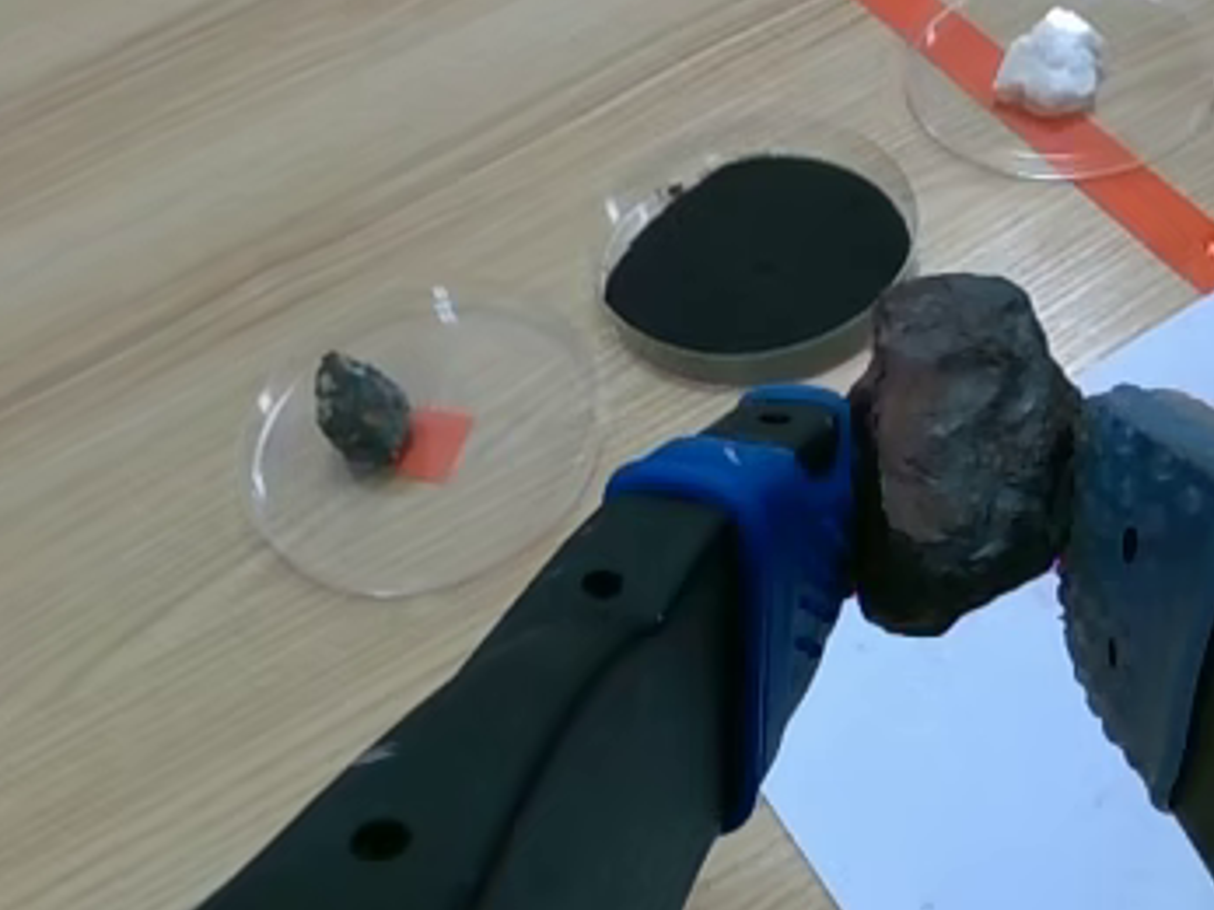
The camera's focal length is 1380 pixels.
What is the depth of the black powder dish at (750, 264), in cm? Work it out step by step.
Physical span ≈ 8.3 cm
Edges: (605, 273), (912, 255)
Apparent span = √((912 − 605)² + (273 − 255)²) = 308 px
Depth = focal length × physical span ÷ apparent span = 1380 × 8.3 ÷ 308 = 37.2 cm
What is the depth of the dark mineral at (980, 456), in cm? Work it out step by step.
Physical span ≈ 2.2 cm
Edges: (855, 456), (1072, 456)
Apparent span = 1072 − 855 = 217 px
Depth = focal length × physical span ÷ apparent span = 1380 × 2.2 ÷ 217 = 14.0 cm
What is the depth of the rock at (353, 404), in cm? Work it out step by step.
Physical span ≈ 2.8 cm
Edges: (320, 371), (402, 453)
Apparent span = √((402 − 320)² + (453 − 371)²) = 116 px
Depth = focal length × physical span ÷ apparent span = 1380 × 2.8 ÷ 116 = 33.3 cm
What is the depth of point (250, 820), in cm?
29.1
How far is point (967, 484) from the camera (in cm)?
13.9
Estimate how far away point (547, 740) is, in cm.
8.6
